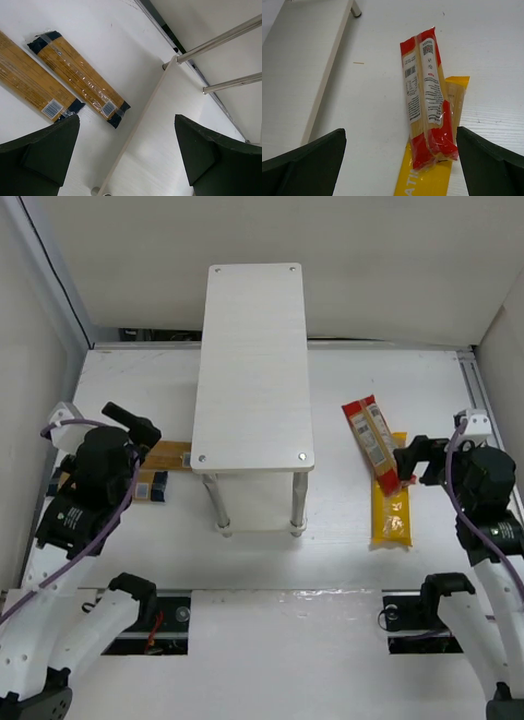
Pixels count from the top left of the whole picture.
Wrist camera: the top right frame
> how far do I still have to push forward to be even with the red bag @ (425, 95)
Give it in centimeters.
Looks like 14.0 cm.
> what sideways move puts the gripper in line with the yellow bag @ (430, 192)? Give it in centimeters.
About 4.4 cm right, I think.
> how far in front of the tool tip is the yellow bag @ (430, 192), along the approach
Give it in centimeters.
The yellow bag @ (430, 192) is 1.0 cm ahead.
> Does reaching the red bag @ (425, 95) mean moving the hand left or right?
Looks like right.
